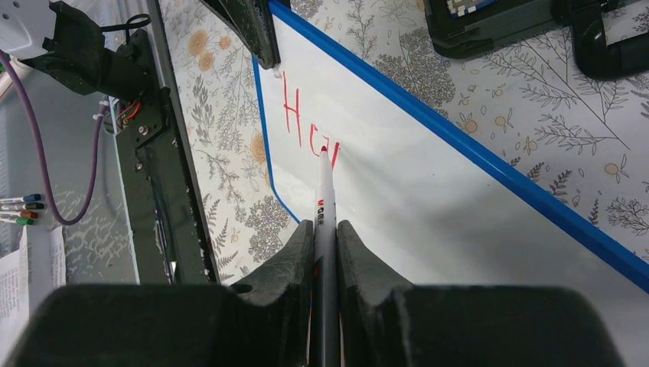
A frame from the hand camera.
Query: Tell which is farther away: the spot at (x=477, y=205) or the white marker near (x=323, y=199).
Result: white marker near (x=323, y=199)
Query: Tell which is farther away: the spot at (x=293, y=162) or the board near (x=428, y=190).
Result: spot at (x=293, y=162)
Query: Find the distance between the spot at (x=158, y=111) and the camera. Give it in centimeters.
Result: 48.4
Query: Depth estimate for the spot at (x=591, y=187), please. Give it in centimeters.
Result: 25.6
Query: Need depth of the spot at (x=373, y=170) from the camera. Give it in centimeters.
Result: 17.8
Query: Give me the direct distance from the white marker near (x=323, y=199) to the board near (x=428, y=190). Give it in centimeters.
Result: 4.8
